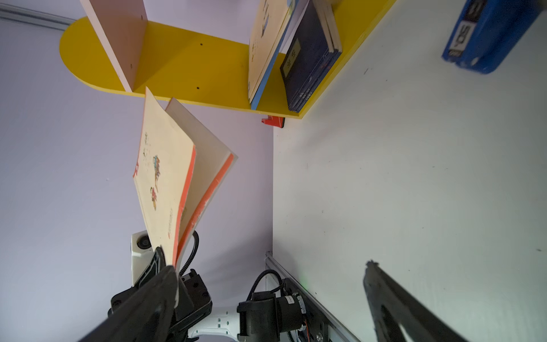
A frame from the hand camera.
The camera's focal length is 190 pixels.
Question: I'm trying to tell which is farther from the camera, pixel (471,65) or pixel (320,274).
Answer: pixel (320,274)

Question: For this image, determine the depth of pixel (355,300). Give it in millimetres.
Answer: 311 mm

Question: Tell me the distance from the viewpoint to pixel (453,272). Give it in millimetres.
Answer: 189 mm

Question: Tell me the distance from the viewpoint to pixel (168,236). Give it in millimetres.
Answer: 177 mm

